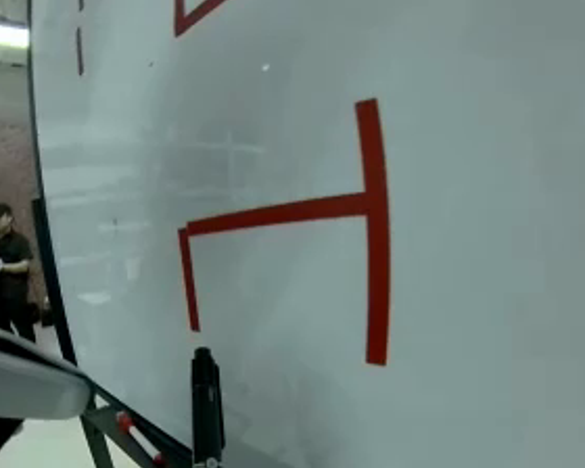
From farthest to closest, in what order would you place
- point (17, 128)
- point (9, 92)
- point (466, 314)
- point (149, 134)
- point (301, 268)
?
1. point (17, 128)
2. point (9, 92)
3. point (149, 134)
4. point (301, 268)
5. point (466, 314)

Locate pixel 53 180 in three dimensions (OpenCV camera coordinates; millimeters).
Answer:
(-340, -99, 390)

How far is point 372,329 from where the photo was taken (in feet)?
0.50

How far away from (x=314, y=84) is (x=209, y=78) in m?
0.08

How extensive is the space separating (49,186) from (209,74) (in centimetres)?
37.8

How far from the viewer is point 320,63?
0.528 ft

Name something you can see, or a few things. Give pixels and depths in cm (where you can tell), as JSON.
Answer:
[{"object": "black marker", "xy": [205, 420], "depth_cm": 10.7}, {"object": "whiteboard", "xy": [546, 170]}]

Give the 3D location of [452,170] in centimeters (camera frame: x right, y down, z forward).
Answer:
(6.5, -2.8, 13.3)

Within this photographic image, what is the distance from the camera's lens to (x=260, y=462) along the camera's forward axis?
0.642 ft

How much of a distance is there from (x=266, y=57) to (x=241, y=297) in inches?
5.66

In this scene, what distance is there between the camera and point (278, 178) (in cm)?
17.9

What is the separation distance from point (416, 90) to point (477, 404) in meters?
0.14

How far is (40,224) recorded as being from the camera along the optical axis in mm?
430

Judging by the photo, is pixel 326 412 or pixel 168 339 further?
pixel 168 339

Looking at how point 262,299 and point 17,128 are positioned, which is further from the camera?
point 17,128

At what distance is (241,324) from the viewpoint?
0.659 ft

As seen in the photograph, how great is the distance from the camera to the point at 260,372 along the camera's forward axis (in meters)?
0.19

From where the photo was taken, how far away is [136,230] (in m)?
0.27
